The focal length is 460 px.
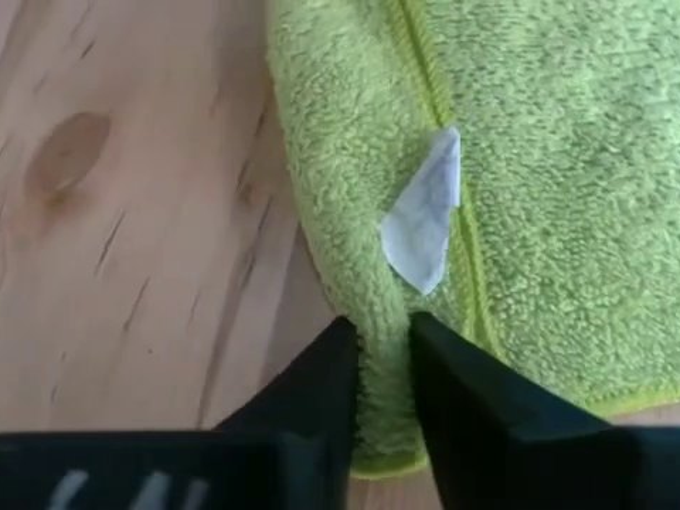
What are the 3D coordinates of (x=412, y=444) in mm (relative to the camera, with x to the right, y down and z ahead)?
(15, 39, 95)

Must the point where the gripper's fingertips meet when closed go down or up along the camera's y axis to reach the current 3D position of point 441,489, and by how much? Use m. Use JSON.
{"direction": "down", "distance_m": 0.024}

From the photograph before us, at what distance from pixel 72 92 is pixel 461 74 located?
99 mm

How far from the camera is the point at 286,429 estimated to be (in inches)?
2.23

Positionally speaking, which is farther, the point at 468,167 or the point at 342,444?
the point at 468,167

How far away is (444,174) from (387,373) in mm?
49

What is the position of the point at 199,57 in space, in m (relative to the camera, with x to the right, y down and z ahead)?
(-0.036, -0.050, 0.117)

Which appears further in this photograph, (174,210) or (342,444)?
(174,210)

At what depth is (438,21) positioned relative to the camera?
0.410 ft

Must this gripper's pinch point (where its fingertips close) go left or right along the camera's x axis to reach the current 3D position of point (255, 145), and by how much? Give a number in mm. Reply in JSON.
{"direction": "left", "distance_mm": 30}

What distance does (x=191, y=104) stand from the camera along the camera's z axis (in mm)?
113

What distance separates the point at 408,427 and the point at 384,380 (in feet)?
0.035

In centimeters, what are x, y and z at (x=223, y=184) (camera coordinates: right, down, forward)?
(-2.7, -1.6, 10.8)

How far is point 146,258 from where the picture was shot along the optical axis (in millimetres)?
103

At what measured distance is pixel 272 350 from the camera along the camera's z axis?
99 mm

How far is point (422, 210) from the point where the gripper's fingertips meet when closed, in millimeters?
31

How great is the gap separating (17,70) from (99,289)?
0.204 feet

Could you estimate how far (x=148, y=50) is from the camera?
0.383 feet

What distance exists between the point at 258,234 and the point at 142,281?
28mm

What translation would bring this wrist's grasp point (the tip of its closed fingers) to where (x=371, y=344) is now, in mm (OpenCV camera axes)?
(-3, 0, -11)

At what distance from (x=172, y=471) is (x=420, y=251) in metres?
0.080

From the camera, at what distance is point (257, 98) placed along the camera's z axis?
0.377 feet

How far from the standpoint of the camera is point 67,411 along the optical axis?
0.094 m

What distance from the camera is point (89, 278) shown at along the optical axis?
0.332 ft

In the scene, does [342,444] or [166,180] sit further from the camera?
[166,180]
